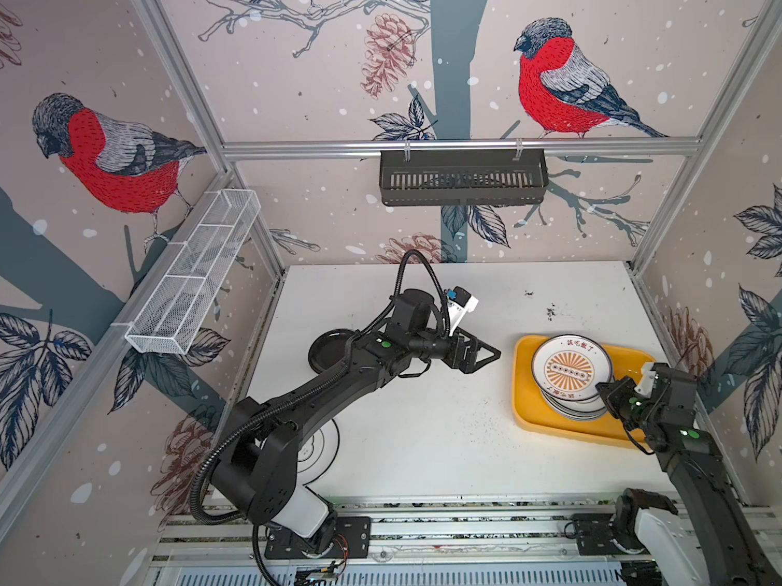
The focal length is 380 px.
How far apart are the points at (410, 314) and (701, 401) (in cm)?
84.5
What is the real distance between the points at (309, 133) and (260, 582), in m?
0.960
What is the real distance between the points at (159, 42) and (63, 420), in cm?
71.5
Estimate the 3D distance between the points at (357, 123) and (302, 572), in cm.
97.2
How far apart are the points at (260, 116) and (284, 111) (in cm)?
5.7
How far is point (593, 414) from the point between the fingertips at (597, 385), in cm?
7.3
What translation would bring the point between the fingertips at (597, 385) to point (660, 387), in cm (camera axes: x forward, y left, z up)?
-19.4, -2.6, 4.1
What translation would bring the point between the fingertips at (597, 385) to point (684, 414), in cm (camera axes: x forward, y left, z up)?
-22.0, -5.0, 0.3
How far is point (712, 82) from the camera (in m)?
0.851
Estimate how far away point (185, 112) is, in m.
0.847
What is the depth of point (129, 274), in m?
0.701
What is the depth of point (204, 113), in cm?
85.8
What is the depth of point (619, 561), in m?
0.722
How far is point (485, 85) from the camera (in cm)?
87.0
